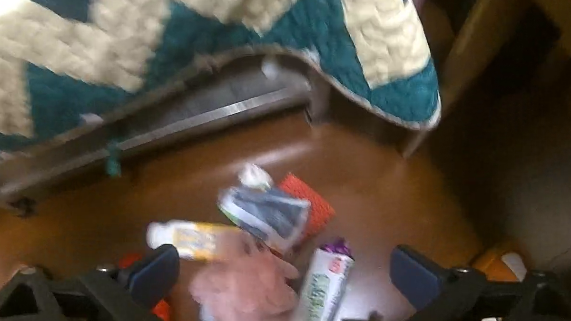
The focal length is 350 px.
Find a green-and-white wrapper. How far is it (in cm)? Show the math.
Location: (322, 294)
Edges: (300, 288), (339, 303)
Apparent span = √((339 - 300)² + (303 - 288)²) = 42 px
True span ≈ 4.9 cm
Distance from the camera = focal length × true span / apparent span = 350 × 4.9 / 42 = 40.8 cm
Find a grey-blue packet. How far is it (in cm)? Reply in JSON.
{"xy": [268, 214], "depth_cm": 43.4}
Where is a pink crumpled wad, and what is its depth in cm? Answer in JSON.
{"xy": [246, 294], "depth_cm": 36.1}
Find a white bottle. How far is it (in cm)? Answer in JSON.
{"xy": [194, 239], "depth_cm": 43.8}
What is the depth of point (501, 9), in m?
0.212
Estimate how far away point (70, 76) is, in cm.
26.5
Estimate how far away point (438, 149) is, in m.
0.506
